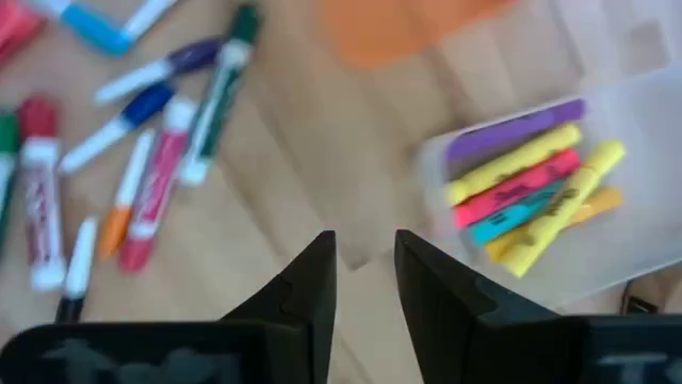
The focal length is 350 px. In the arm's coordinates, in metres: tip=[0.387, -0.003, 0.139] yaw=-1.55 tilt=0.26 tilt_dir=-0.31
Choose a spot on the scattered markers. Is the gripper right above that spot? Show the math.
Scattered markers: at (129, 170)
Spot straight below the gripper: (335, 192)
Gap right in the image: about -0.137 m
Gap up in the image: about 0.018 m
Image right, in the arm's axes = (cos(yaw), sin(yaw)) = (cos(-1.55), sin(-1.55)) = (0.021, -1.000)
Image up, in the arm's axes = (-sin(yaw), cos(yaw)) = (1.000, 0.021)
Move = gap right * image right + gap up * image up = -0.137 * (0.021, -1.000) + 0.018 * (1.000, 0.021) = (0.015, 0.137) m
Target = tip + move = (0.387, -0.003) + (0.015, 0.137) = (0.402, 0.134) m
Distance to move = sqrt(0.015^2 + 0.137^2) = 0.138 m
Lined up (within 0.02 m)? 0.138 >= 0.02, so no
